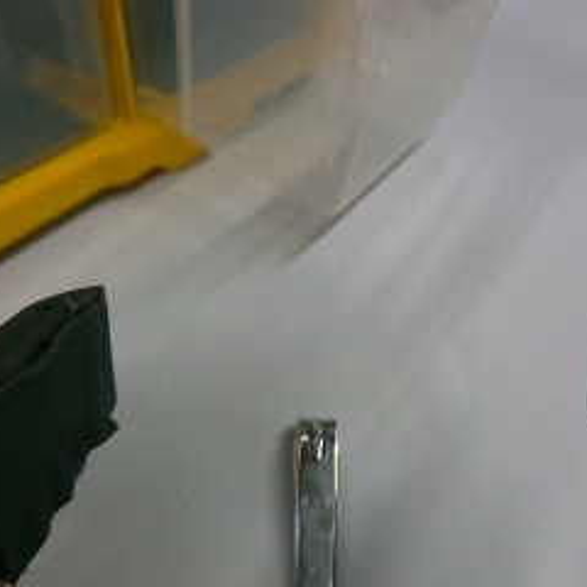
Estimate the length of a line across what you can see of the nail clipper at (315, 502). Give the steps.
True size ≈ 1.1 cm
Endpoints: (294, 502), (336, 502)
Apparent size = 336 - 294 = 42 px
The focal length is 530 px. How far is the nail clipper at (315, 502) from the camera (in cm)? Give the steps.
Distance from the camera = focal length × true size / apparent size = 530 × 1.1 / 42 = 13.9 cm
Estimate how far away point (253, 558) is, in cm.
13.3
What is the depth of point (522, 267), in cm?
21.4
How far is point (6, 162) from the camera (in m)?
0.177
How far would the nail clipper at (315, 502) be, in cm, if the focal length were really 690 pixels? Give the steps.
Distance from the camera = focal length × true size / apparent size = 690 × 1.1 / 42 = 18.1 cm
